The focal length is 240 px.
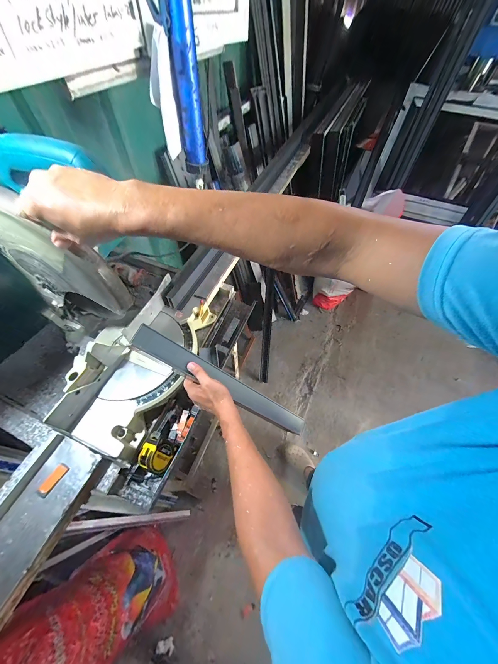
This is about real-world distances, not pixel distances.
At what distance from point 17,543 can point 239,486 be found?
43.7 cm

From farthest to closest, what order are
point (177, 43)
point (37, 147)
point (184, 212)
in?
1. point (177, 43)
2. point (37, 147)
3. point (184, 212)

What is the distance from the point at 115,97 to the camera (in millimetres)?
745

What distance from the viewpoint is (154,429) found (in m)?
0.618

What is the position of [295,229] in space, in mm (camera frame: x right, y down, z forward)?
(46, -102, 242)

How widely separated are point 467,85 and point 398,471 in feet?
9.016

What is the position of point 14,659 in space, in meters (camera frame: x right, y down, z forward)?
(-0.497, 0.693, 0.512)

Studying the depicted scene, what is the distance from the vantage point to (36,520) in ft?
1.486

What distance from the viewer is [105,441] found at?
0.530 metres

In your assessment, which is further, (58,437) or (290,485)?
(290,485)

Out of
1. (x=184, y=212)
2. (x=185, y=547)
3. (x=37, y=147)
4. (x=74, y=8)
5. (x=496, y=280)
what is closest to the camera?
(x=496, y=280)

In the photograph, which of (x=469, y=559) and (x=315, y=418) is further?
(x=315, y=418)

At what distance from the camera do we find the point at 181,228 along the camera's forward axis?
257mm

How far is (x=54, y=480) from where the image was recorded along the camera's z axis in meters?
0.485

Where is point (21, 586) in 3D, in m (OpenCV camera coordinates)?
(-0.394, 0.442, 0.418)

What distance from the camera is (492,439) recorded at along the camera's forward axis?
7.72 inches

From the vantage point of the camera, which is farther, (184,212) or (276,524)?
(276,524)

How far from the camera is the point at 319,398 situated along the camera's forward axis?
151.0cm

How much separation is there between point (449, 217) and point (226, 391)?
7.098ft

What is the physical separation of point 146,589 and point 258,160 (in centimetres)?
194.8

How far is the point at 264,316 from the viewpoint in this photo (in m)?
1.634

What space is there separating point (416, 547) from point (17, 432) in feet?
2.512

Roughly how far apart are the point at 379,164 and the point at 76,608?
2.726 m
